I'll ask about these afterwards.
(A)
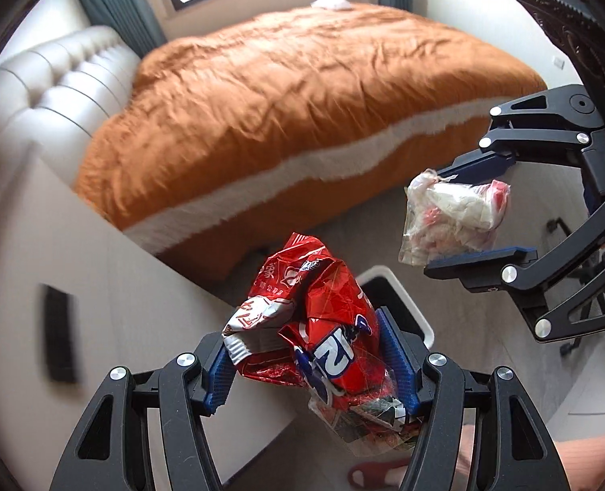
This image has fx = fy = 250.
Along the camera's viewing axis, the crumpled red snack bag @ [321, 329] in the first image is 77 mm out.
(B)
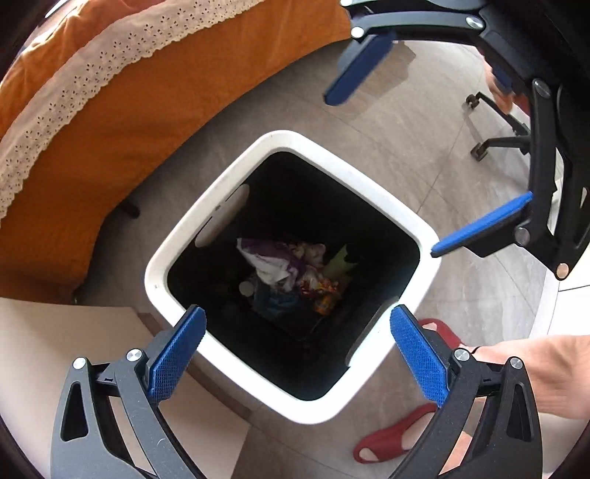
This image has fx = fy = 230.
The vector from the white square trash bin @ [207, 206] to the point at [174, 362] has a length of 148 mm.
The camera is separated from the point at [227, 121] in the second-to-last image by 469 mm.
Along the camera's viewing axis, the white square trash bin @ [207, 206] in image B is 192 mm out.
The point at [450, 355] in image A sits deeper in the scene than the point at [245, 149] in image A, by 177 mm.
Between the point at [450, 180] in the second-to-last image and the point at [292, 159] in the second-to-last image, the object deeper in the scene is the point at [292, 159] in the second-to-last image.
